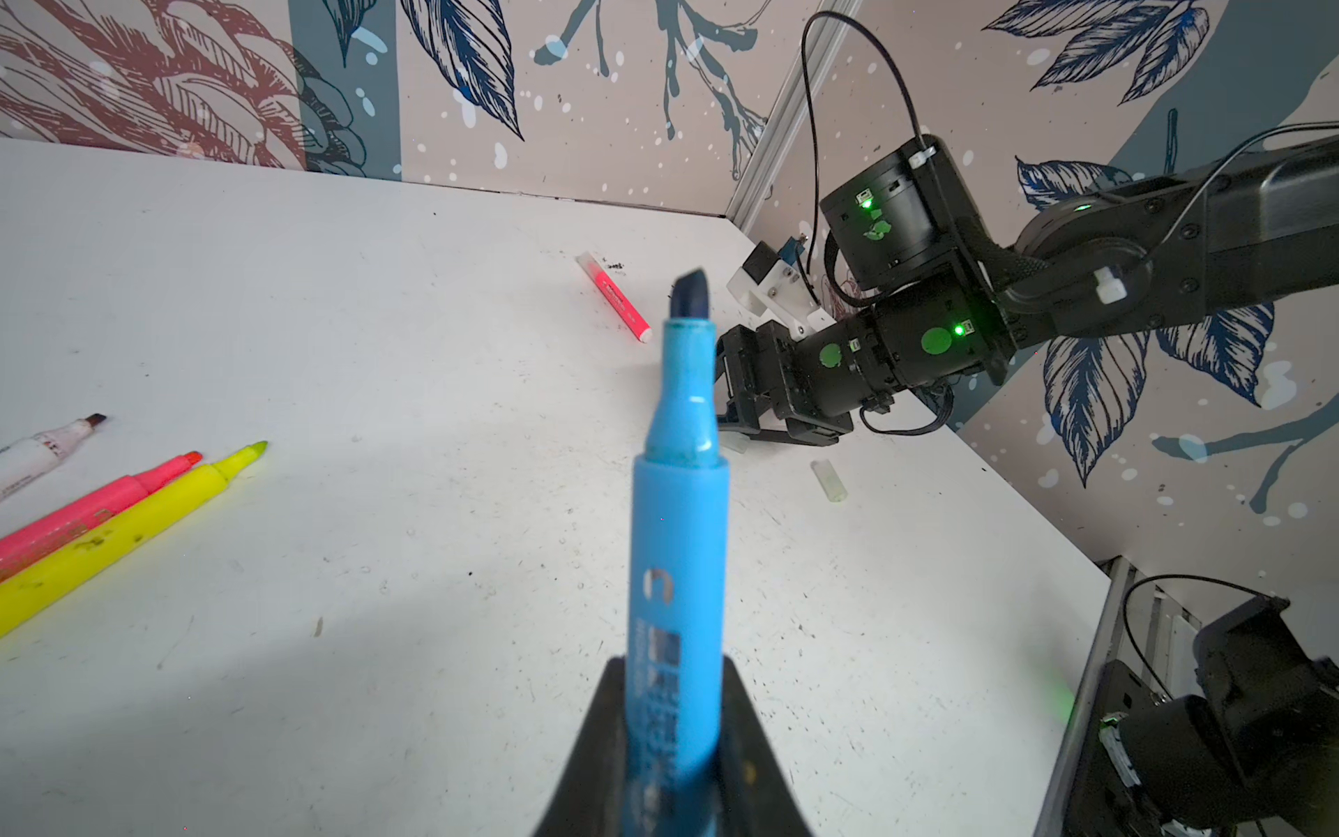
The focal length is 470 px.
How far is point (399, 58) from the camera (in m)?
0.47
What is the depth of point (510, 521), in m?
0.29
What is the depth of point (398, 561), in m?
0.25
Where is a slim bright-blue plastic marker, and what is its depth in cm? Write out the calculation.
Position in the image: (685, 678)
Opposite edges: (631, 551), (725, 555)
Size in pixels = sqrt((725 - 631)^2 + (555 - 551)^2) = 94 px
Physical size ≈ 1.3 cm
Depth = focal length * physical size / size in pixels = 470 * 1.3 / 94 = 6.5 cm
